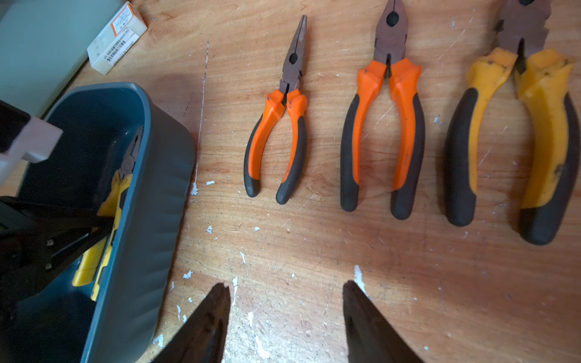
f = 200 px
Where is the pliers at x=489, y=73 left-right relative to the gripper fingers, and how far? In cm, please.
Answer: 12.8 to the right
how far in front of the tool tip is the pliers at x=489, y=73, along the approach
In cm, please. Just the number.
Answer: 8.1
